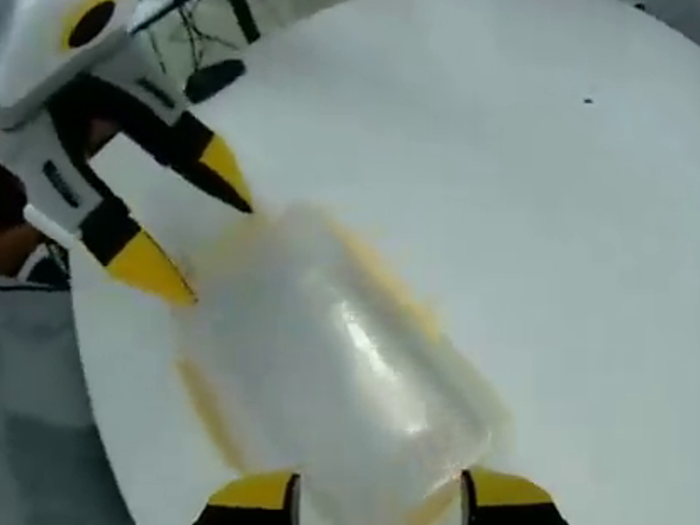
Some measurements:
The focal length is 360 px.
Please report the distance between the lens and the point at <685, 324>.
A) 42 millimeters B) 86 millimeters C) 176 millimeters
C) 176 millimeters
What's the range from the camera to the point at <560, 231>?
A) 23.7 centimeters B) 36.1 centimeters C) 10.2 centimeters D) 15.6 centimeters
A) 23.7 centimeters
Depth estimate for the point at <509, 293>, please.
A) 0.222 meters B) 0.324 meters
A) 0.222 meters
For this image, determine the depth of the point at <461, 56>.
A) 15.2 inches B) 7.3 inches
A) 15.2 inches
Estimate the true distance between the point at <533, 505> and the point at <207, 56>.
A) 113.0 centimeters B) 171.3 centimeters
A) 113.0 centimeters
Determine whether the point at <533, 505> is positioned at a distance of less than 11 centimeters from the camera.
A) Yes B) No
A) Yes
